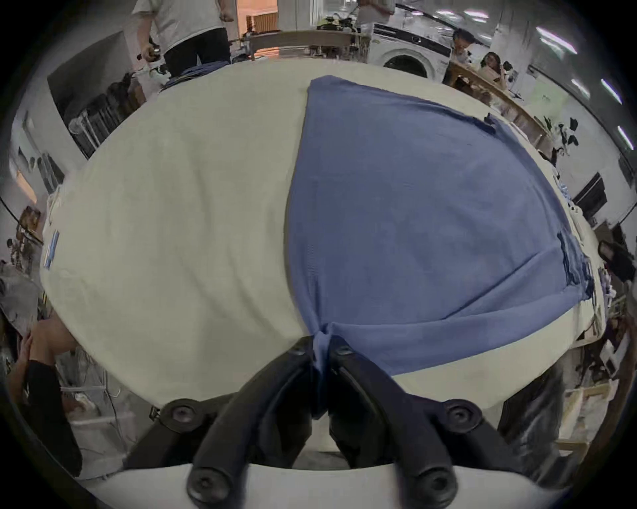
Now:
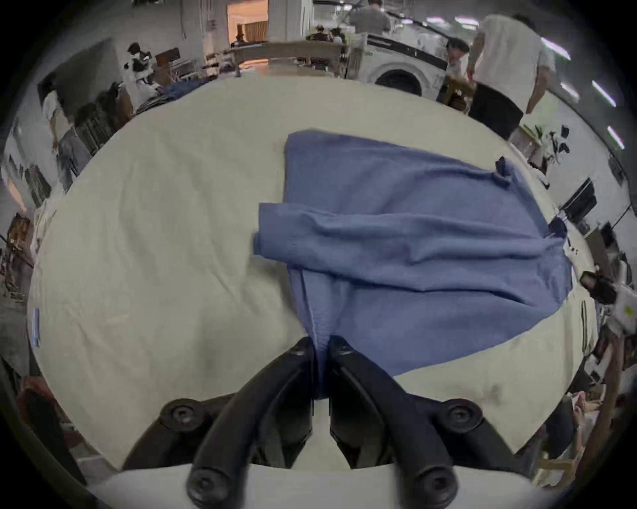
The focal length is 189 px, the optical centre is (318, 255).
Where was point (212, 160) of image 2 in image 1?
[252, 96]
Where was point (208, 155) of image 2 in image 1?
[248, 95]
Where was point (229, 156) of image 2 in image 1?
[266, 94]
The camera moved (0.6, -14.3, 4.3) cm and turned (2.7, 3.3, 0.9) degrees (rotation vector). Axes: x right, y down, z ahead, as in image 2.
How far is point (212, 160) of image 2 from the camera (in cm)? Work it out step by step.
Match in image 1: (252, 96)
Lens distortion: too large to triangulate
Depth ≈ 21.1 cm
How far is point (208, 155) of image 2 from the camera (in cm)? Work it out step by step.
Match in image 1: (248, 95)
Lens distortion: too large to triangulate
Depth ≈ 21.7 cm
